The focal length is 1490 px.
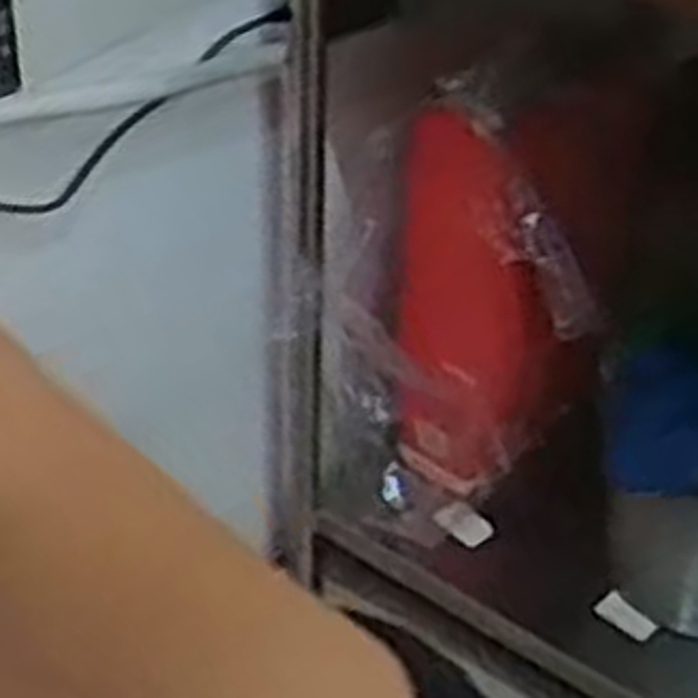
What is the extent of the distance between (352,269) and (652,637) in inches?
19.70

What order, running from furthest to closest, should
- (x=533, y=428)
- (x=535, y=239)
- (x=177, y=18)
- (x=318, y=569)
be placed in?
(x=318, y=569) > (x=533, y=428) > (x=535, y=239) > (x=177, y=18)

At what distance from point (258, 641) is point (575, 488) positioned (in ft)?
4.17

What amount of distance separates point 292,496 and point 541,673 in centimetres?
32.7

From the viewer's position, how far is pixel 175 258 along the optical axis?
1485mm

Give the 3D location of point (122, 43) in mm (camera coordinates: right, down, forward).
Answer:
(-179, -243, 1194)

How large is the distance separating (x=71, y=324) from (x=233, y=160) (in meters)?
0.29

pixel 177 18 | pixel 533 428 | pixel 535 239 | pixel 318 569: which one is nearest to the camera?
pixel 177 18

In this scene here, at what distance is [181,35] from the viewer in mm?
1214

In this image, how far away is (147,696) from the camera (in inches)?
10.13

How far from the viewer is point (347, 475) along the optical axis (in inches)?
62.90

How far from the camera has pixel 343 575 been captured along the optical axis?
165.9 centimetres

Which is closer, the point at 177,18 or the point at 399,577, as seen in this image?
the point at 177,18

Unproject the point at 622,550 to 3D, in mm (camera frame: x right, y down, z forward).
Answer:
(283, 208, 1538)

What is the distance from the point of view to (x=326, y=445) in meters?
1.58

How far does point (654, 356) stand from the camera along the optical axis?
1384mm

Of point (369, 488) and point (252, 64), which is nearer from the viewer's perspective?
point (252, 64)

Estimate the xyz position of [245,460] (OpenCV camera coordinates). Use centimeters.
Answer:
(-11.0, 11.9, 161.7)

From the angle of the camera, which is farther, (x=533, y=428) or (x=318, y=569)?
(x=318, y=569)

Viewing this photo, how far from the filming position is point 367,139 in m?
1.42

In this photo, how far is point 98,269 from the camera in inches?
59.44

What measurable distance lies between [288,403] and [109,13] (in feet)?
1.67

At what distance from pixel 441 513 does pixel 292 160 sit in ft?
1.48
